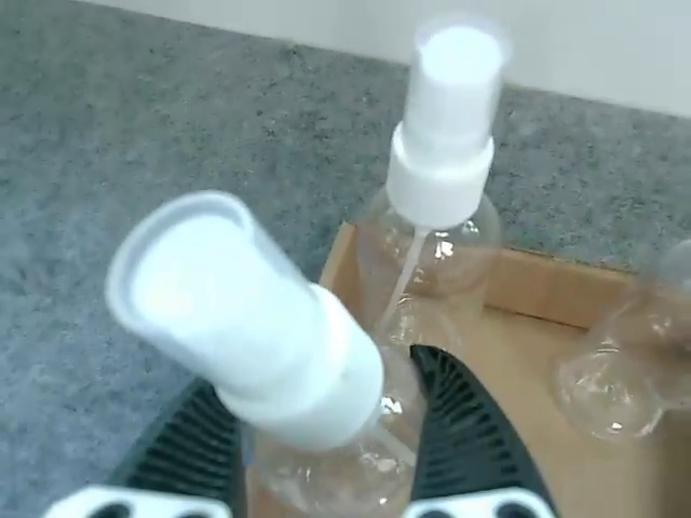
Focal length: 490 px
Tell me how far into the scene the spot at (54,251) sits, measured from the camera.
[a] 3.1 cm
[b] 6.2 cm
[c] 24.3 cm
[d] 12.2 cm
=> c
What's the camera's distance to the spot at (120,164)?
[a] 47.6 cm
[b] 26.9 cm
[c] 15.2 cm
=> b
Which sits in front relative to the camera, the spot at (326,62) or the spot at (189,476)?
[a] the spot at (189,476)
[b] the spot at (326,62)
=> a
